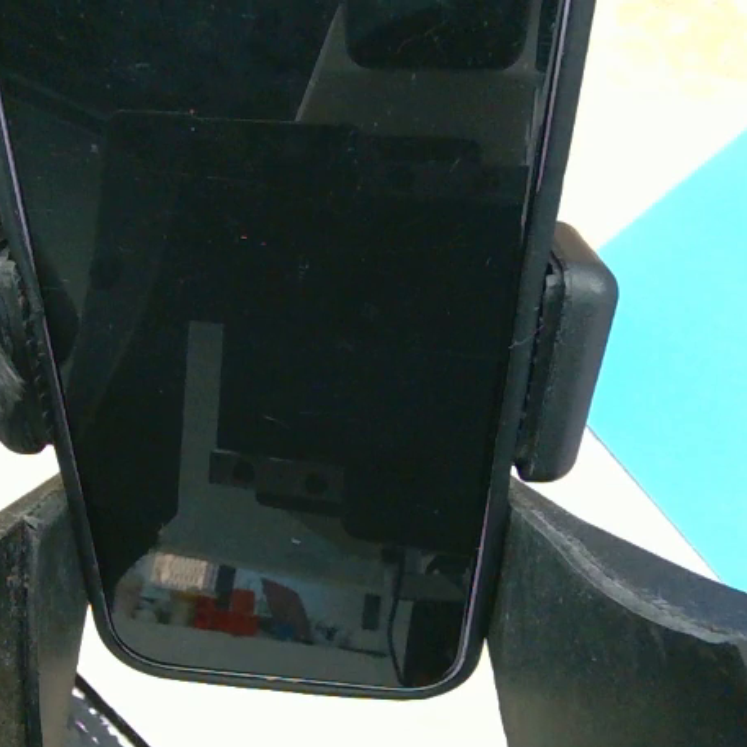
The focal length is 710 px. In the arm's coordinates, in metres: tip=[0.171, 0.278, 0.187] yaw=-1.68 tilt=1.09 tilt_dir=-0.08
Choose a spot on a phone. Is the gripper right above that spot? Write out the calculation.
Phone: at (277, 162)
Where the gripper would land: (285, 476)
Gap right in the picture ≈ 0.003 m
Gap up in the picture ≈ 0.034 m
Picture right, in the arm's axes = (cos(yaw), sin(yaw)) = (cos(-1.68), sin(-1.68)) = (-0.109, -0.994)
Picture up, in the arm's axes = (-sin(yaw), cos(yaw)) = (0.994, -0.109)
Move = gap right · picture right + gap up · picture up = 0.003 · (-0.109, -0.994) + 0.034 · (0.994, -0.109) = (0.033, -0.007) m
Goal = tip + move = (0.171, 0.278) + (0.033, -0.007) = (0.204, 0.271) m
Distance to move = √(0.033² + (-0.007)²) = 0.034 m
Lined up (within 0.02 m)? 0.034 ≥ 0.02, so no
